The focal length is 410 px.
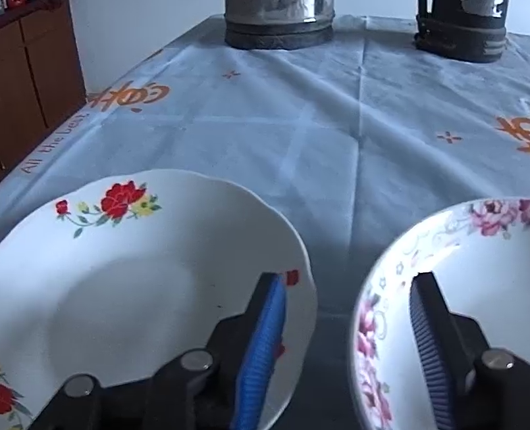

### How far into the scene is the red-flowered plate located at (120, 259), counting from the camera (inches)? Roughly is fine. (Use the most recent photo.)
8 inches

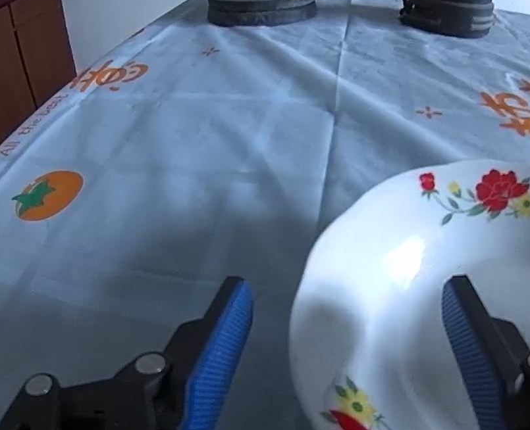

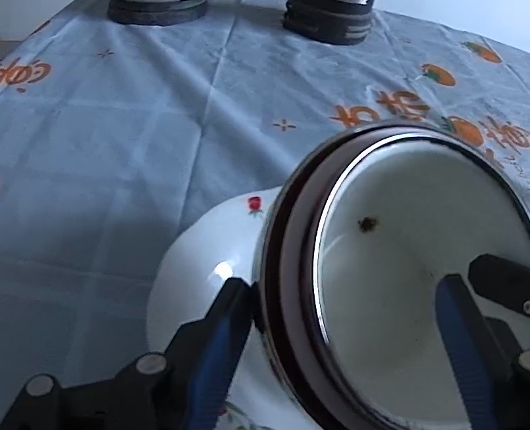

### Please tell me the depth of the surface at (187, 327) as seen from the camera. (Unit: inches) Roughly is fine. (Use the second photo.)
4 inches

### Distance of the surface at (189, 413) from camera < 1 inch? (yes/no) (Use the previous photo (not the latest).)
No

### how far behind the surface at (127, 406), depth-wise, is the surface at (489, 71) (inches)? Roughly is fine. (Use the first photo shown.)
13 inches

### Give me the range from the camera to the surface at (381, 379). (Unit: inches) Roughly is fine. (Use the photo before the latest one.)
5 inches

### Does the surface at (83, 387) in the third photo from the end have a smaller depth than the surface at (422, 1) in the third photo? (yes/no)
Yes

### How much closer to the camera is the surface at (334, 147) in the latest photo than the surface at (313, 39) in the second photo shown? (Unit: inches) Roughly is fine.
12 inches

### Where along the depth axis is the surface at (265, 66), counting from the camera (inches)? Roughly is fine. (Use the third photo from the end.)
17 inches

